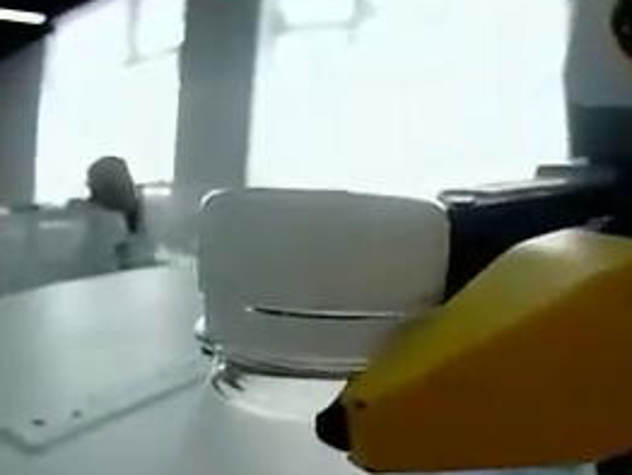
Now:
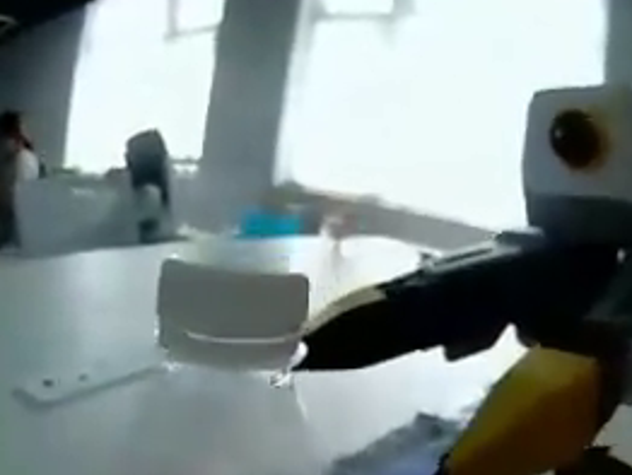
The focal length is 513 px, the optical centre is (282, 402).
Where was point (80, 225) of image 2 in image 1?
[55, 257]
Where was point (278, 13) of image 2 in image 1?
[239, 28]
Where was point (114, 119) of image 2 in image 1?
[82, 149]
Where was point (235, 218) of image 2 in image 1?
hidden
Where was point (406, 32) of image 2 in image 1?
[367, 37]
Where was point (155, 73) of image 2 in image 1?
[119, 98]
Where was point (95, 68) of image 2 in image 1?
[58, 100]
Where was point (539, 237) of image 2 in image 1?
moved
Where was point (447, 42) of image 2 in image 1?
[410, 43]
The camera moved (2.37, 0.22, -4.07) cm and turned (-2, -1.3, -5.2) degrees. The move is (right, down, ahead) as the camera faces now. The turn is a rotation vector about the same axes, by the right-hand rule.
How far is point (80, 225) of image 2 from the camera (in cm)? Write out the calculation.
Same point in image 1: (55, 257)
Lens distortion: too large to triangulate
Depth ≈ 154.2 cm
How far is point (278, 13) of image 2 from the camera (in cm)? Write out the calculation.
Same point in image 1: (239, 28)
Lens distortion: too large to triangulate
Depth ≈ 243.0 cm
